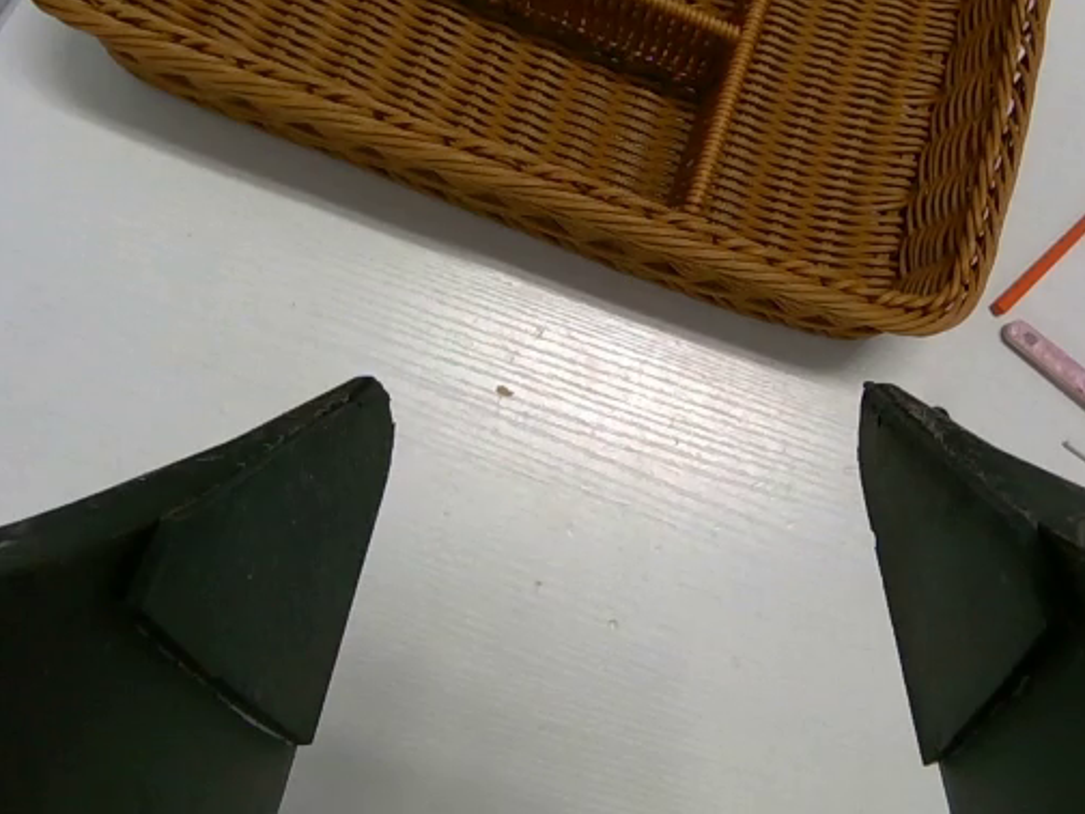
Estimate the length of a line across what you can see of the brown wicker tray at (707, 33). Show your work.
Actual size ~ 39.3 cm
Opposite edges: (115, 58), (1038, 58)
Apparent size = 1038 - 115 = 923 px
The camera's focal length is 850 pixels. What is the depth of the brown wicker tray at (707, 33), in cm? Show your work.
Depth = focal length * actual size / apparent size = 850 * 39.3 / 923 = 36.2 cm
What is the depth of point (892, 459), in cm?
12.7
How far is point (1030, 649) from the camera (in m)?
0.080
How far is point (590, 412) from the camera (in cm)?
36.3
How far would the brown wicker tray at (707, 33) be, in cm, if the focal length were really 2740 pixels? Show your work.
Depth = focal length * actual size / apparent size = 2740 * 39.3 / 923 = 116.7 cm
